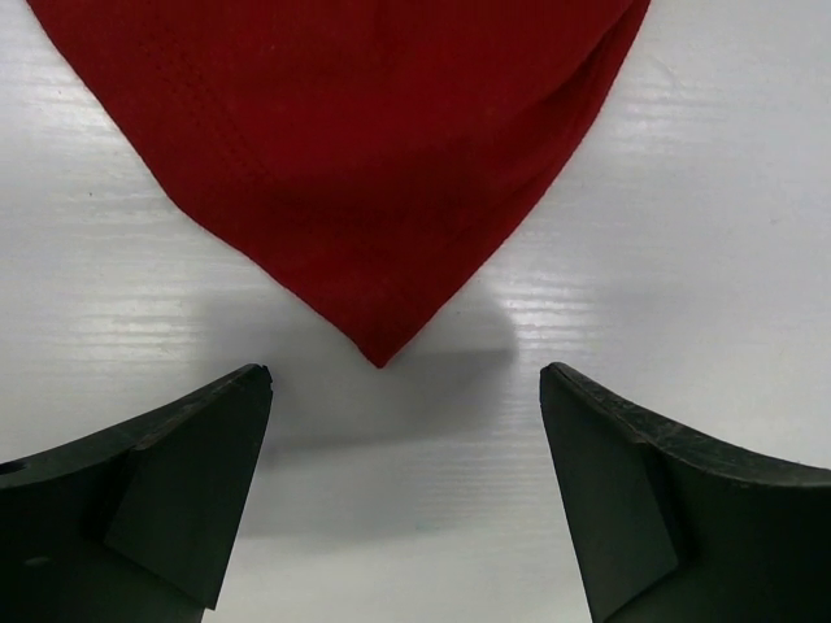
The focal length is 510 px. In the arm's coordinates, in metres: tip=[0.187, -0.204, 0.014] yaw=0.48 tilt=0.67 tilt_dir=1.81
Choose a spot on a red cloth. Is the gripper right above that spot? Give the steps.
Red cloth: pixel (365, 143)
Where the gripper would land: (396, 366)
Gap right in the picture ≈ -0.008 m
Gap up in the picture ≈ 0.065 m
Picture right, in the arm's axes = (cos(yaw), sin(yaw)) = (cos(0.48), sin(0.48)) = (0.887, 0.462)
Picture up, in the arm's axes = (-sin(yaw), cos(yaw)) = (-0.462, 0.887)
Move = gap right · picture right + gap up · picture up = -0.008 · (0.887, 0.462) + 0.065 · (-0.462, 0.887) = (-0.037, 0.054) m
Target = tip + move = (0.187, -0.204) + (-0.037, 0.054) = (0.150, -0.150) m
Distance to move = √((-0.037)² + 0.054²) = 0.065 m
Lined up (within 0.02 m)? 0.065 ≥ 0.02, so no
